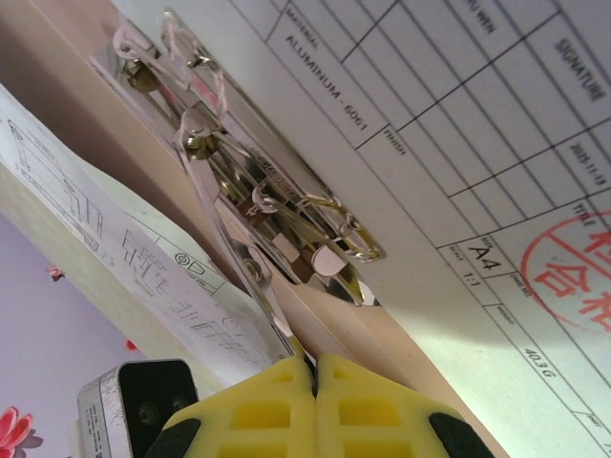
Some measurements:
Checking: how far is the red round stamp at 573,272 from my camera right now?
about 6.1 cm
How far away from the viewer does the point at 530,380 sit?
about 8.5 cm
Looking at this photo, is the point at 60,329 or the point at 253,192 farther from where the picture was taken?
the point at 60,329
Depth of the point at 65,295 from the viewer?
about 61.8 cm
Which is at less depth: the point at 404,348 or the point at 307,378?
the point at 307,378
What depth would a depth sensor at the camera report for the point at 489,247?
about 6.8 cm
